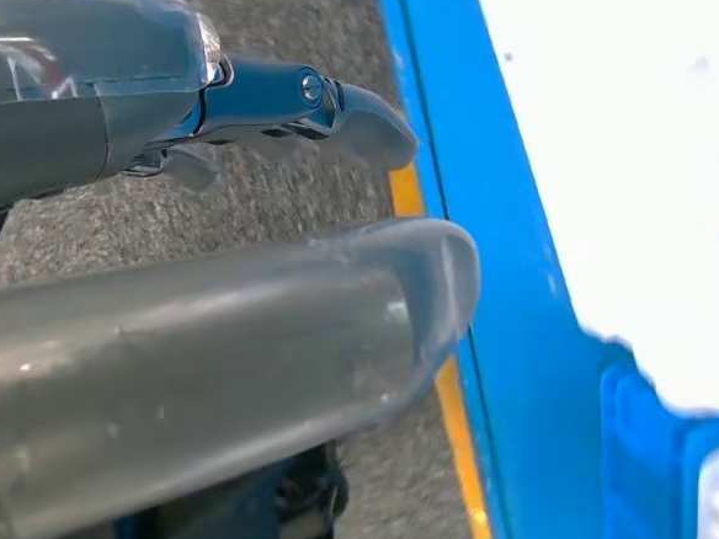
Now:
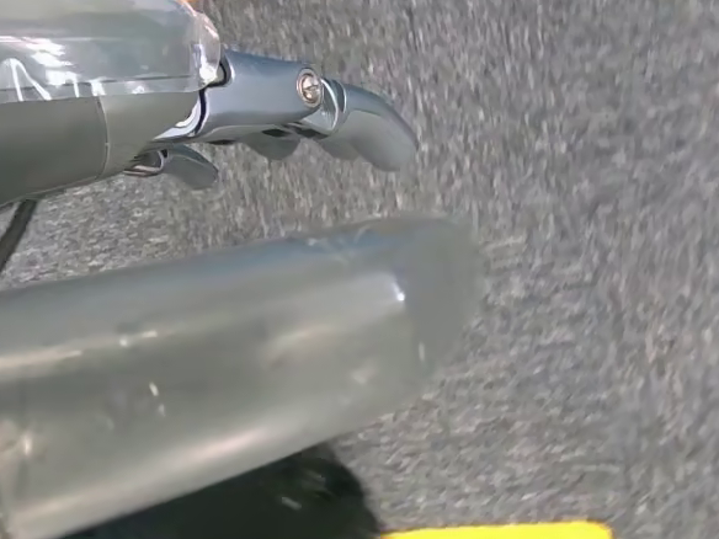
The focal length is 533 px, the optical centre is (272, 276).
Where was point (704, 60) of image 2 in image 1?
out of view
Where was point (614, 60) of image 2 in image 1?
out of view
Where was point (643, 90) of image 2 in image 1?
out of view
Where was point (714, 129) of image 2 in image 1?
out of view
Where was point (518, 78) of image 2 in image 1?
out of view
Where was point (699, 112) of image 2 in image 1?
out of view
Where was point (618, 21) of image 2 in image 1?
out of view
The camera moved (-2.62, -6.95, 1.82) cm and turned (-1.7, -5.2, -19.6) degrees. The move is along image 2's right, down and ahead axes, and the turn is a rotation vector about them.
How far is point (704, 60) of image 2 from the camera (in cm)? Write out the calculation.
In image 1: out of view, so can't triangulate
Depth ≈ 28.5 cm
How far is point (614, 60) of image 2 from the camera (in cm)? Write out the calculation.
In image 1: out of view, so can't triangulate
Depth ≈ 29.6 cm
